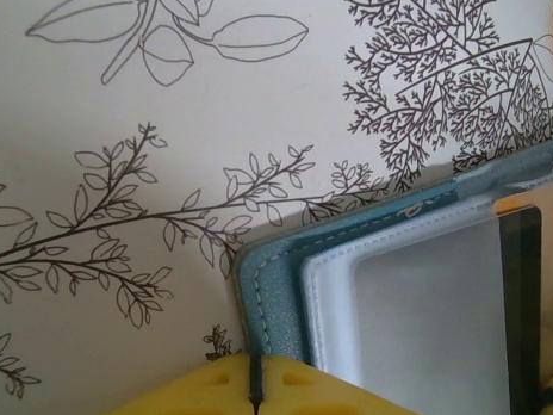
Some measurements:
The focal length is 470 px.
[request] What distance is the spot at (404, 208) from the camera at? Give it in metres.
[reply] Roughly 0.104 metres.
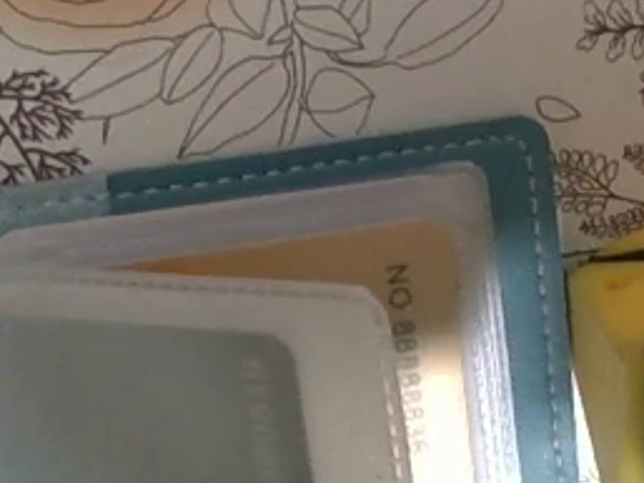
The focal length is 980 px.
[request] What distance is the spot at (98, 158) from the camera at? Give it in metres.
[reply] Roughly 0.127 metres.
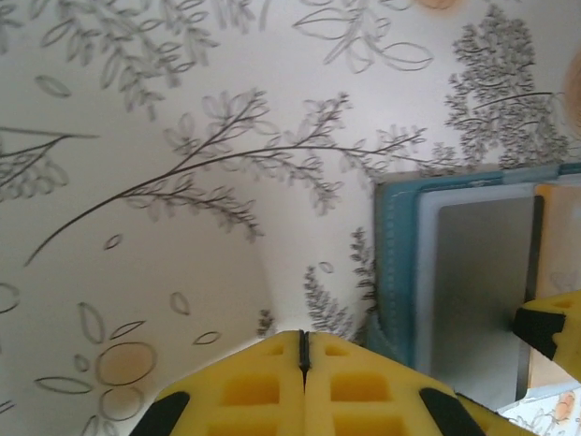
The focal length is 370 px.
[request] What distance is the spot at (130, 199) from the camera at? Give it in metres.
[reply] Roughly 0.083 metres.
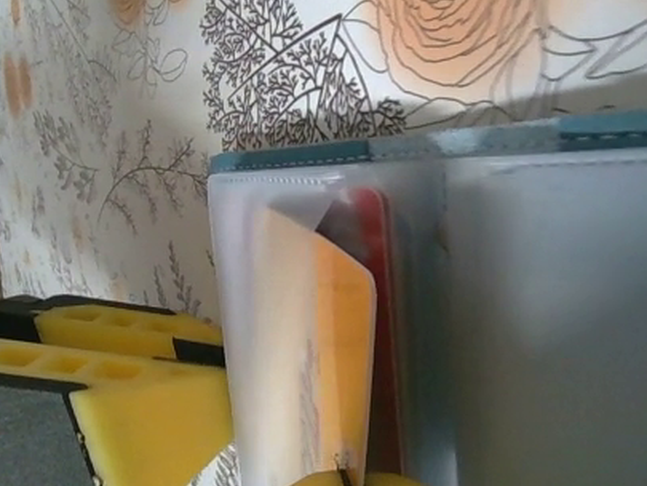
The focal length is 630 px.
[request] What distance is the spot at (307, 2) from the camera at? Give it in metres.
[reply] Roughly 0.128 metres.
